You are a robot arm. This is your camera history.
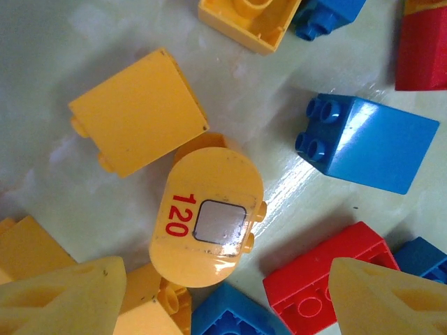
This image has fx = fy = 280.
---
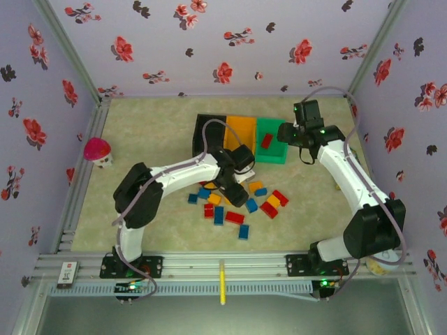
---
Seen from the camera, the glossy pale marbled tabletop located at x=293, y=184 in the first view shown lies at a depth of 143 mm.
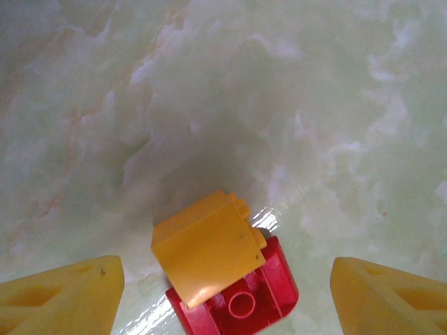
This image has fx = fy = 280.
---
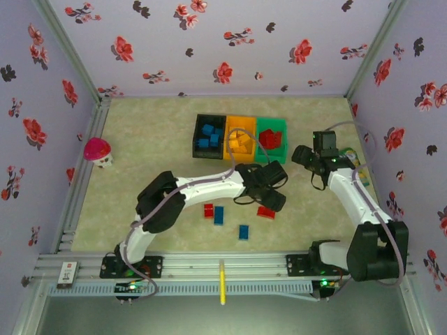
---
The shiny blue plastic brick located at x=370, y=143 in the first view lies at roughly 106 mm from the camera.
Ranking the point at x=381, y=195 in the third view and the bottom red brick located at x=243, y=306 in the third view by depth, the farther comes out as the point at x=381, y=195 in the third view.
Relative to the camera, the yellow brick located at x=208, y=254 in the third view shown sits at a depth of 111 mm.
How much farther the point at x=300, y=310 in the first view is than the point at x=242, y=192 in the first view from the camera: 37 mm.
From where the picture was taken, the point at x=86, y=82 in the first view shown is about 120 mm away.
